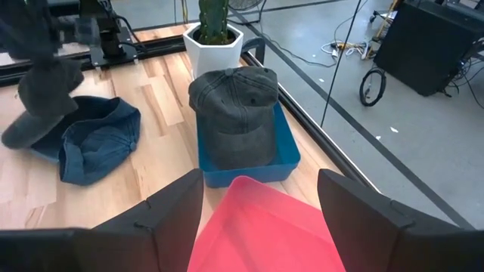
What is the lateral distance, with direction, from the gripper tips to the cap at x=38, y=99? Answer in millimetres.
327 mm to the left

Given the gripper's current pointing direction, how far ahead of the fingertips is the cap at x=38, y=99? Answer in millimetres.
281 mm

